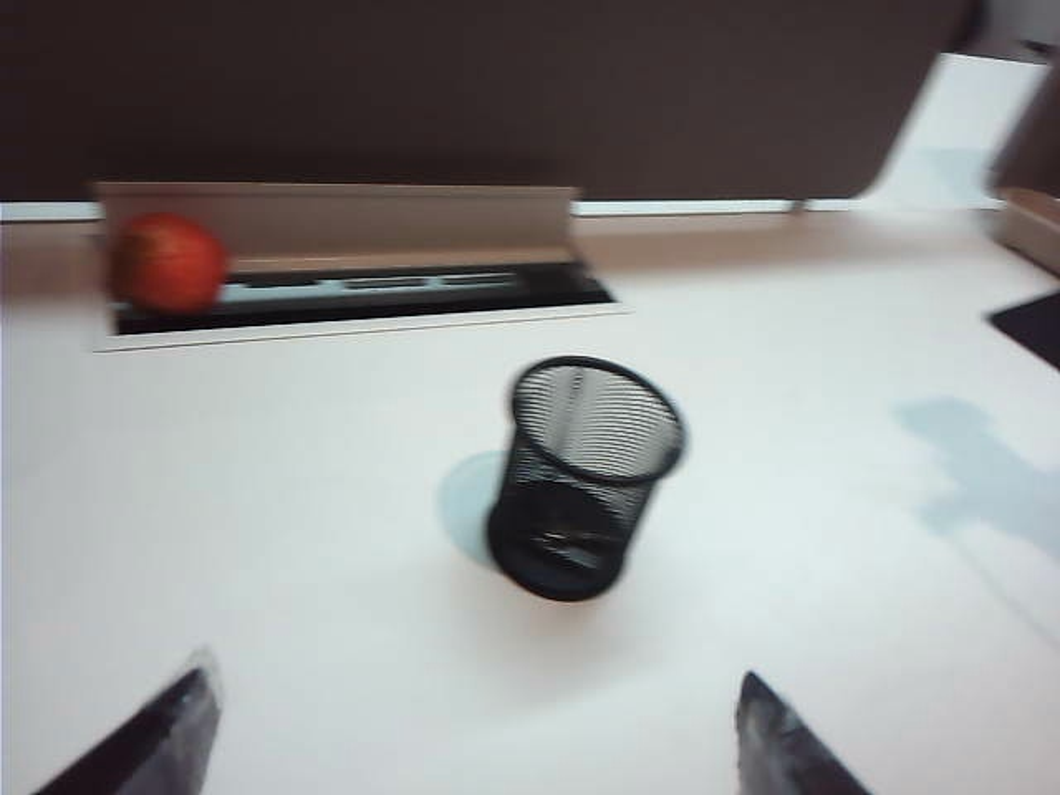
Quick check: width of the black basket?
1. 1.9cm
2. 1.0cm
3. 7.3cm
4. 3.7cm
3.
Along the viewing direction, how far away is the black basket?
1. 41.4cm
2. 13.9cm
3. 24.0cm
1.
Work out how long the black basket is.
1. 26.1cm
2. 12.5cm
2.
